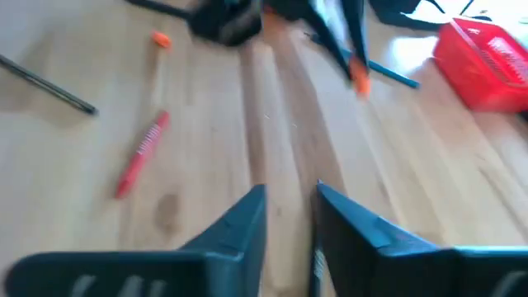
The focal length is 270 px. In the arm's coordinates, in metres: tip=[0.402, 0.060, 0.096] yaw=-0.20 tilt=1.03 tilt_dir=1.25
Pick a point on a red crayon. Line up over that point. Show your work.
Red crayon: pixel (151, 139)
Spot straight below the gripper: (254, 261)
Error right in the picture ≈ -0.090 m
Error up in the picture ≈ 0.087 m
Picture right, in the arm's axes = (cos(yaw), sin(yaw)) = (cos(-0.20), sin(-0.20)) = (0.980, -0.199)
Picture up, in the arm's axes = (-sin(yaw), cos(yaw)) = (0.199, 0.980)
Move = error right · picture right + error up · picture up = -0.090 · (0.980, -0.199) + 0.087 · (0.199, 0.980) = (-0.071, 0.103) m
New position = tip + move = (0.402, 0.060) + (-0.071, 0.103) = (0.331, 0.163) m
Length of the move = √((-0.071)² + 0.103²) = 0.125 m
Already lined up (within 0.02 m)? 0.125 ≥ 0.02, so no
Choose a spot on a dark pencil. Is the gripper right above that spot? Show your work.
Dark pencil: pixel (10, 65)
Spot straight below the gripper: (254, 261)
Error right in the picture ≈ -0.222 m
Error up in the picture ≈ 0.146 m
Picture right, in the arm's axes = (cos(yaw), sin(yaw)) = (cos(-0.20), sin(-0.20)) = (0.980, -0.199)
Picture up, in the arm's axes = (-sin(yaw), cos(yaw)) = (0.199, 0.980)
Move = error right · picture right + error up · picture up = -0.222 · (0.980, -0.199) + 0.146 · (0.199, 0.980) = (-0.189, 0.187) m
New position = tip + move = (0.402, 0.060) + (-0.189, 0.187) = (0.213, 0.247) m
Length of the move = √((-0.189)² + 0.187²) = 0.266 m
Lined up (within 0.02 m)? 0.266 ≥ 0.02, so no
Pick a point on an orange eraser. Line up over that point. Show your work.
Orange eraser: pixel (162, 40)
Spot straight below the gripper: (254, 261)
Error right in the picture ≈ -0.113 m
Error up in the picture ≈ 0.219 m
Picture right, in the arm's axes = (cos(yaw), sin(yaw)) = (cos(-0.20), sin(-0.20)) = (0.980, -0.199)
Picture up, in the arm's axes = (-sin(yaw), cos(yaw)) = (0.199, 0.980)
Move = error right · picture right + error up · picture up = -0.113 · (0.980, -0.199) + 0.219 · (0.199, 0.980) = (-0.067, 0.237) m
New position = tip + move = (0.402, 0.060) + (-0.067, 0.237) = (0.335, 0.297) m
Length of the move = √((-0.067)² + 0.237²) = 0.246 m
Already lined up (within 0.02 m)? 0.246 ≥ 0.02, so no
